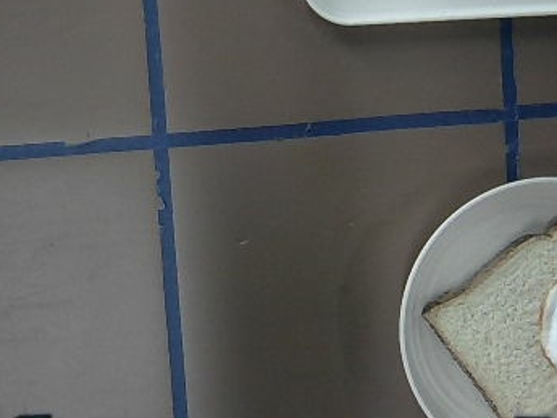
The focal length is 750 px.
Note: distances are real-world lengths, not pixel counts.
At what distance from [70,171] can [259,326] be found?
16.8cm

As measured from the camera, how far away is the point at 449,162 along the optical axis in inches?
20.72

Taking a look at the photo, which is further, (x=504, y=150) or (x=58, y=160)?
(x=504, y=150)

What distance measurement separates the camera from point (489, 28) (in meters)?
0.519

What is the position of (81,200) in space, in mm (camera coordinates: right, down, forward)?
(-134, -5, 500)

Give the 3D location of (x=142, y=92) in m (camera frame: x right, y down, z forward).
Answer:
(-0.091, -0.078, 0.497)

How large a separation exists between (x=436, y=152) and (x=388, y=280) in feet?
0.309

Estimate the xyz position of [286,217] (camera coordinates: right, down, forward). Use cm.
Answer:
(0.5, 0.5, 51.7)

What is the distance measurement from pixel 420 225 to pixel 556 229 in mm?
90

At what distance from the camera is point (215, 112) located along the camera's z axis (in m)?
0.504

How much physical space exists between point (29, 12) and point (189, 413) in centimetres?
29.5

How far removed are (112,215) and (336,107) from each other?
0.170m

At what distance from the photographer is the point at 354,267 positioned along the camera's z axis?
52.7 cm

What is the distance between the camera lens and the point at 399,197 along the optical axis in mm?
525

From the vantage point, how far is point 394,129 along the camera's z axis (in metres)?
0.519

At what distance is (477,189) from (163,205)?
0.710 ft

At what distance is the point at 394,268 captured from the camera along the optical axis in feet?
1.740

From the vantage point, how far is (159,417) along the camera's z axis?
0.523m

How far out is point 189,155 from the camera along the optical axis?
505 millimetres

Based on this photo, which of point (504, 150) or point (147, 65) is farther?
point (504, 150)
